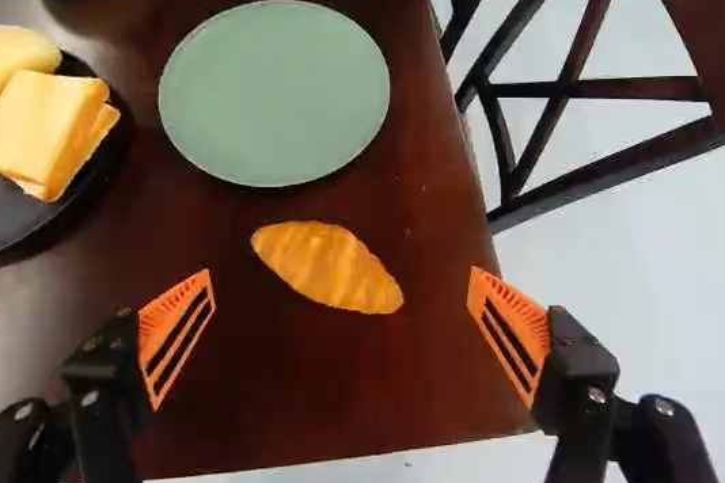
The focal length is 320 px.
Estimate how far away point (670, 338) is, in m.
0.985
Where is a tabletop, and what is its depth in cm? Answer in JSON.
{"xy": [302, 395], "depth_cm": 26.7}
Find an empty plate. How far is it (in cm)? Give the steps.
Position in the image: (274, 94)
Edges: (158, 94), (388, 94)
Apparent span = 388 - 158 = 230 px
True span ≈ 25.1 cm
Depth = focal length · true span / apparent span = 320 · 25.1 / 230 = 34.9 cm
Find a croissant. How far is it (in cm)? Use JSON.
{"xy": [329, 266], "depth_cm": 26.3}
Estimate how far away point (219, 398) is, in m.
0.265
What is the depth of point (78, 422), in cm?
9.4
